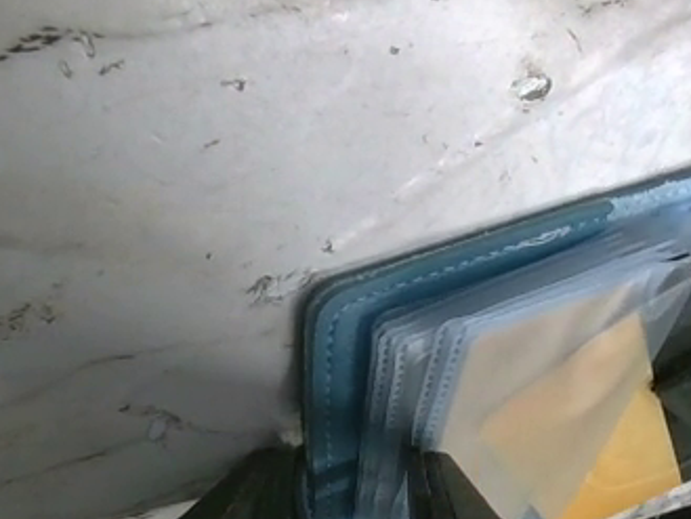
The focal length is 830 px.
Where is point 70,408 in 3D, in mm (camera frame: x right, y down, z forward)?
(-38, 21, 115)

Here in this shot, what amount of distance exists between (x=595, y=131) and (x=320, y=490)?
78 mm

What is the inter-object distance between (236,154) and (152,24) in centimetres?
2.0

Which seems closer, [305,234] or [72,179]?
[72,179]

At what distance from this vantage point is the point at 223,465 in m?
0.141

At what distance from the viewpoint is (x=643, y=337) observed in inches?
5.97

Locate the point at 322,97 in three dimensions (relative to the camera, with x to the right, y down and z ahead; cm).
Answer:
(-0.3, -1.9, 10.3)

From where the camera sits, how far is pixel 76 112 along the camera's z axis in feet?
0.293

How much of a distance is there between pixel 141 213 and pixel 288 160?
19mm

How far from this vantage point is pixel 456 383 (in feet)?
0.438

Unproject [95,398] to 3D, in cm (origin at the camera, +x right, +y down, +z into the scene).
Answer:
(-3.5, 2.0, 11.6)

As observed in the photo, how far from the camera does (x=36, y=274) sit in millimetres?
99

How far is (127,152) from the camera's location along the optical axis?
9.5cm

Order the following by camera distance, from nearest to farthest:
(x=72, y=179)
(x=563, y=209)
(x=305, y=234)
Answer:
(x=72, y=179) < (x=305, y=234) < (x=563, y=209)

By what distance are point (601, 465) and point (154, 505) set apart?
3.77 inches

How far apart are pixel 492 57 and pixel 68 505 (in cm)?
9.2

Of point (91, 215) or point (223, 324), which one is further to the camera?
point (223, 324)

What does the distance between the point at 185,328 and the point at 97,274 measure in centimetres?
1.7

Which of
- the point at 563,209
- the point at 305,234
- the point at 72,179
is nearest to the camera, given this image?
the point at 72,179

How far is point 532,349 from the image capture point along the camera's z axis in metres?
0.137

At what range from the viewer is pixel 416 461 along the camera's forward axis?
0.133 metres

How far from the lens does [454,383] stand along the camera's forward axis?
133mm

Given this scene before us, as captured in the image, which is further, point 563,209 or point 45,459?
point 563,209
